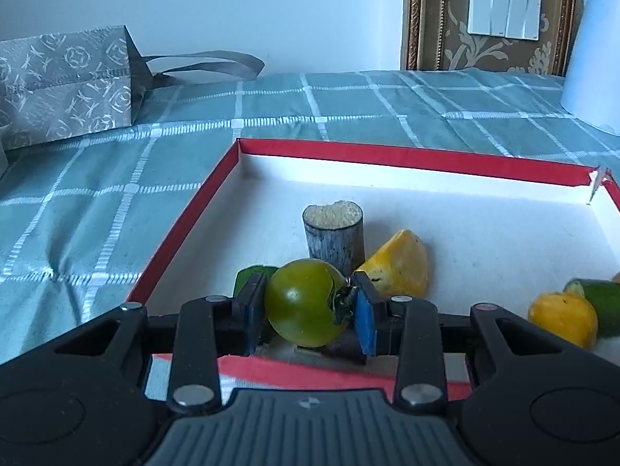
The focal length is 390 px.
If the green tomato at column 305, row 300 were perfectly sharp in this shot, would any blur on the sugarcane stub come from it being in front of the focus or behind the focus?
behind the focus
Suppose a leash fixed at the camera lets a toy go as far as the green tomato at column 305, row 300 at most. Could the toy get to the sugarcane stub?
no
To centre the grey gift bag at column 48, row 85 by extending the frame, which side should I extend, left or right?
left
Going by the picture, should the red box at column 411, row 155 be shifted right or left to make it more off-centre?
right
